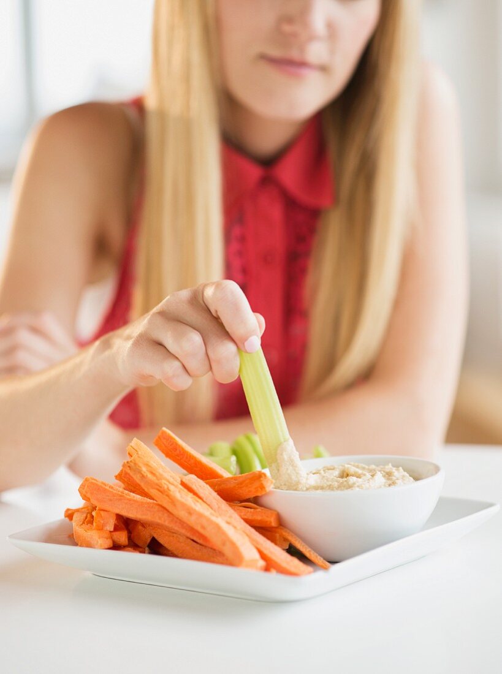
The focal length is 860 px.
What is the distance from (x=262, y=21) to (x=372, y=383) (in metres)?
0.64

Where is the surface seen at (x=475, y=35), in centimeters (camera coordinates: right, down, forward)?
(95, -127, 361)

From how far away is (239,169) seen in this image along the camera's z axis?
1717mm

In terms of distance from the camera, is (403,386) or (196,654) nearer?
(196,654)

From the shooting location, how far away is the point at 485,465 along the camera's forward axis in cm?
118

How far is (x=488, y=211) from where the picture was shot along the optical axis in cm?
347

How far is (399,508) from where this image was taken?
660 mm

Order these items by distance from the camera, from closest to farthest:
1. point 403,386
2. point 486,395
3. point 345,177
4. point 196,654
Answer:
point 196,654 → point 403,386 → point 345,177 → point 486,395

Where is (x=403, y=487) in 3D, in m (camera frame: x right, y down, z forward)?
(0.12, 0.11, 0.65)

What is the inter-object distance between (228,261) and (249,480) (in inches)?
43.0

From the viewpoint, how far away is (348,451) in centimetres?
133

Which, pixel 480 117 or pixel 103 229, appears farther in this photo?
pixel 480 117

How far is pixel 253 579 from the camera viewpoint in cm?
59

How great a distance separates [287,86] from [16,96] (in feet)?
9.44

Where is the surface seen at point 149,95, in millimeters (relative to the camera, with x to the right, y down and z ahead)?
(-197, -468, 1657)

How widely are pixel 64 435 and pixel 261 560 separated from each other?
1.63 ft

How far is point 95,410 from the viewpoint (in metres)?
1.01

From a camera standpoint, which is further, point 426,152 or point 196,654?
point 426,152

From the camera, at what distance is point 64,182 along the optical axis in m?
1.61

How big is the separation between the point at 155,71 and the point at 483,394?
224 centimetres

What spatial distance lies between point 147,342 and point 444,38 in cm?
330

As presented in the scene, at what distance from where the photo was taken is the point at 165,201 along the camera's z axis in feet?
5.32

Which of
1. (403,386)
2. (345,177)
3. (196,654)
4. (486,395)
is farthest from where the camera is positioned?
(486,395)
